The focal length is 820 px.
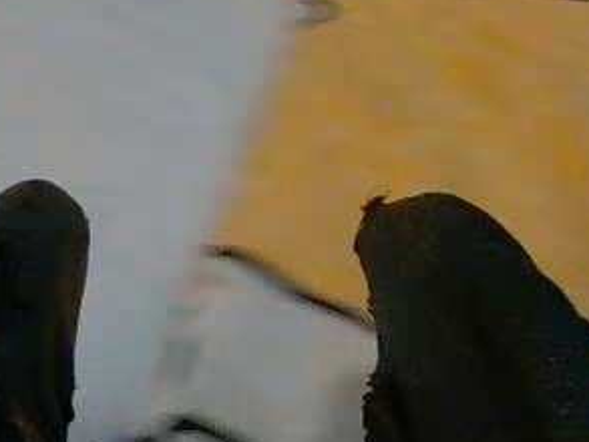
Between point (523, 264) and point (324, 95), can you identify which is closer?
point (523, 264)

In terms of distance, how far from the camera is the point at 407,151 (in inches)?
15.66

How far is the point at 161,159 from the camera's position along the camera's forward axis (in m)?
0.40

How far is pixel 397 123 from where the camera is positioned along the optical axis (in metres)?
0.41

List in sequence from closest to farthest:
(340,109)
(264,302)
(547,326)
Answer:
1. (547,326)
2. (264,302)
3. (340,109)

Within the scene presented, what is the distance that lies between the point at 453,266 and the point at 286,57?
367mm

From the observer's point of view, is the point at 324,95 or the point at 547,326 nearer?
the point at 547,326

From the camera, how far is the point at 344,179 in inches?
14.97

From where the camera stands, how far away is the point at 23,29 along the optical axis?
475 millimetres

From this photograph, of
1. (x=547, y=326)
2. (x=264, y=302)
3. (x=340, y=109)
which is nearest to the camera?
(x=547, y=326)

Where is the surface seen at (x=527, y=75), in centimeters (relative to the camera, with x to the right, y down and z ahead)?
(12.7, -8.1, 46.3)

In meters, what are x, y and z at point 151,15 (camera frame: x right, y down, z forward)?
(-0.091, -0.133, 0.506)

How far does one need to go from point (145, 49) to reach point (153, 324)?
0.21 meters

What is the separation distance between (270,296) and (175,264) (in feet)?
0.15

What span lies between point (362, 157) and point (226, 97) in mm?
97

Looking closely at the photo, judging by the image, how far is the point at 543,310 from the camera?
0.08 metres

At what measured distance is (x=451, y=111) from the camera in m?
0.42

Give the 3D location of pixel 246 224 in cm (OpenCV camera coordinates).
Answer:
(-2.2, 0.1, 35.8)

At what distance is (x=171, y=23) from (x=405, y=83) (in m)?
0.16

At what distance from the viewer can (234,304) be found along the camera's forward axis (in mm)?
336

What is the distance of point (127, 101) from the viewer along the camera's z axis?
0.43m

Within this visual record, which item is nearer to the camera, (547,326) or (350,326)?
(547,326)

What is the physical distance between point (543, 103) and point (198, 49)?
0.642 feet
